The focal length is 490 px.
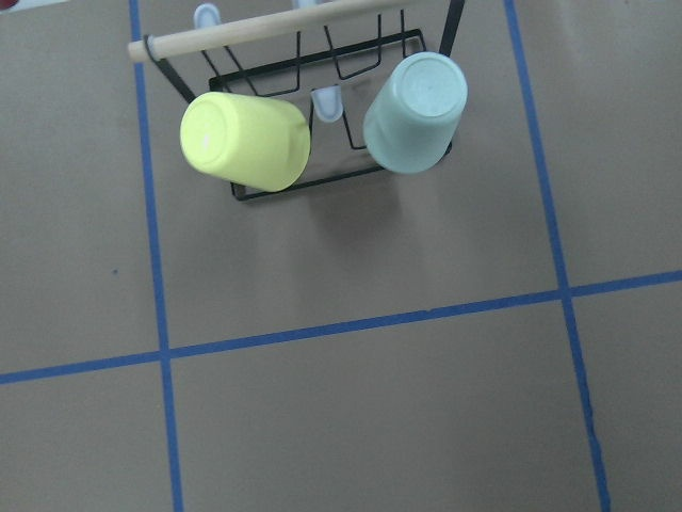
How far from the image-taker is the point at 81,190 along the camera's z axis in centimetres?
52.7

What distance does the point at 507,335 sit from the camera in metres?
0.49

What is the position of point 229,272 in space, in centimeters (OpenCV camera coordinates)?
(-11.5, 1.5, 50.9)

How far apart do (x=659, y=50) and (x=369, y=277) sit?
1.248ft

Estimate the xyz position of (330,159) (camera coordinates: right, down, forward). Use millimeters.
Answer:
(-11, -102, 513)

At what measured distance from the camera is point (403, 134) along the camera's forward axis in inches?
14.88

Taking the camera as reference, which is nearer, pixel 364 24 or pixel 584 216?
pixel 584 216

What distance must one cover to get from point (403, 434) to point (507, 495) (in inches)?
4.44

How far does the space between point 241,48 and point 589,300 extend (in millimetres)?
445

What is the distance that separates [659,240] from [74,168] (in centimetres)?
60.8

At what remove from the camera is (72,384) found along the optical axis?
0.51m

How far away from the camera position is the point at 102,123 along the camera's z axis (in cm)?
53.3

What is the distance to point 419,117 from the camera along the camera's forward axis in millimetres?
357

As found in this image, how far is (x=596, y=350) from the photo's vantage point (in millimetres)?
481

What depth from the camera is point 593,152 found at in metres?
0.50

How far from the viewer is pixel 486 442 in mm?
478

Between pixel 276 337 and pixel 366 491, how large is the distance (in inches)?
6.76

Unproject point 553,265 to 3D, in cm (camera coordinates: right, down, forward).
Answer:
(21.1, 0.7, 49.2)

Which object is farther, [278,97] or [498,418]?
[278,97]

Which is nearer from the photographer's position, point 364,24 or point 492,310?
point 492,310

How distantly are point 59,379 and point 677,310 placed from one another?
2.042 feet
